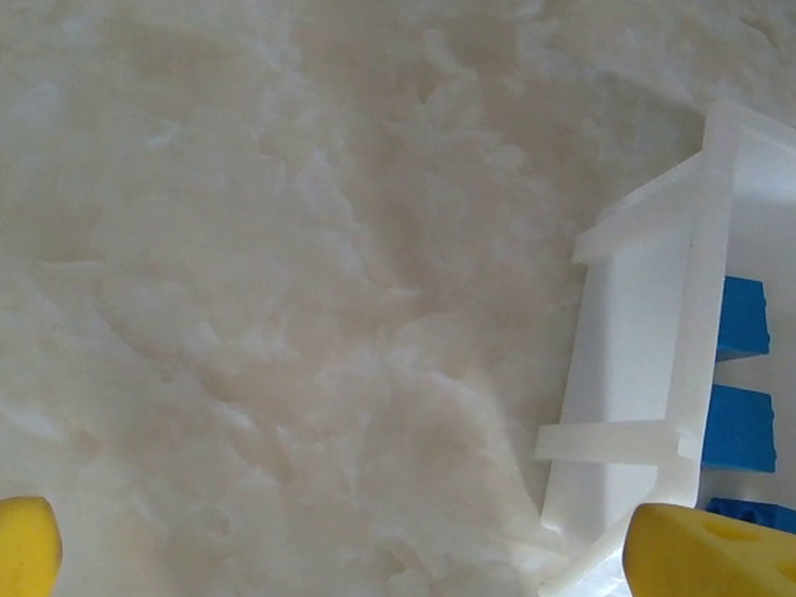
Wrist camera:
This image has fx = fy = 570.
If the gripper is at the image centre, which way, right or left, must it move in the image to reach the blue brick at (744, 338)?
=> right
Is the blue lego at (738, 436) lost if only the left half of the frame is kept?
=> yes
